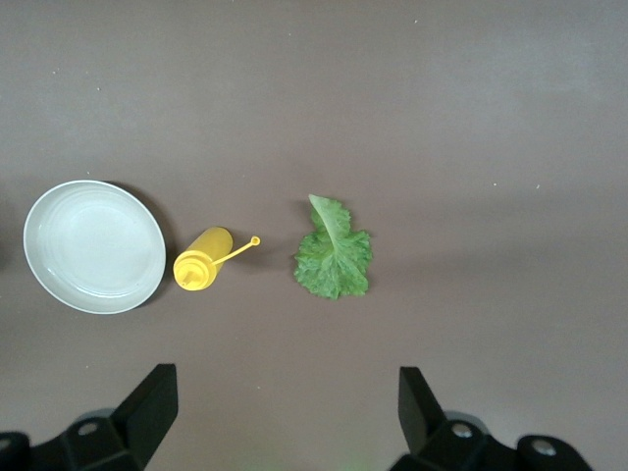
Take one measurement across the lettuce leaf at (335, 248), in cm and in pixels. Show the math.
True size ≈ 13.6 cm
Edges: (325, 296), (345, 209)
Apparent size = √((345 − 325)² + (296 − 209)²) = 89 px
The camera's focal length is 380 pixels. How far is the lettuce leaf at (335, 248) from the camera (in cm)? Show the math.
Distance from the camera = focal length × true size / apparent size = 380 × 13.6 / 89 = 58.1 cm
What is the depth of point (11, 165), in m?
0.527
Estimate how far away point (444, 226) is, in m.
0.563
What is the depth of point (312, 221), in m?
0.557
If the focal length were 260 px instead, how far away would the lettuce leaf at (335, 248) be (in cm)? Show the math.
Distance from the camera = focal length × true size / apparent size = 260 × 13.6 / 89 = 39.7 cm
